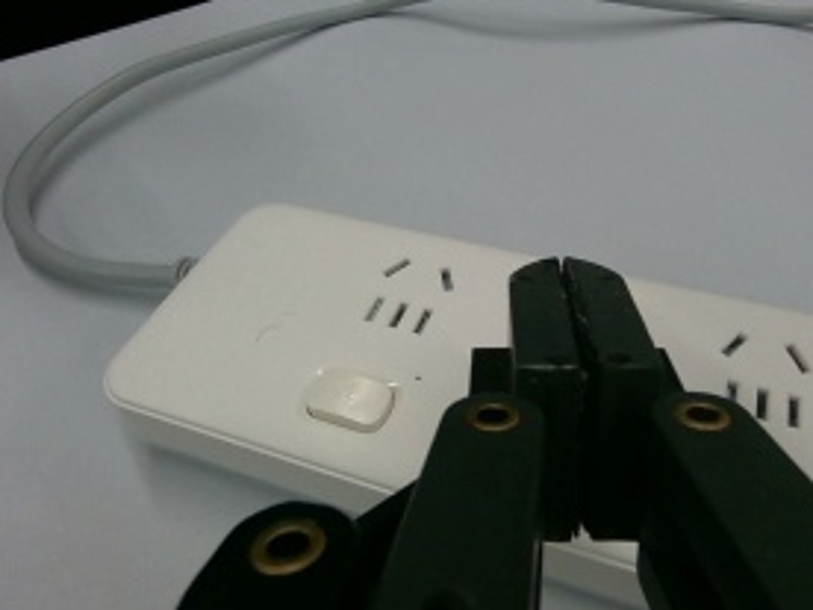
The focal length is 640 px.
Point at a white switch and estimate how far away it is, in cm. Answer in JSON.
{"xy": [352, 399], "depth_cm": 13.5}
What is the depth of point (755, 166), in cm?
23.1
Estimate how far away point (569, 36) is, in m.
0.302
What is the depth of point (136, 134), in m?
0.256
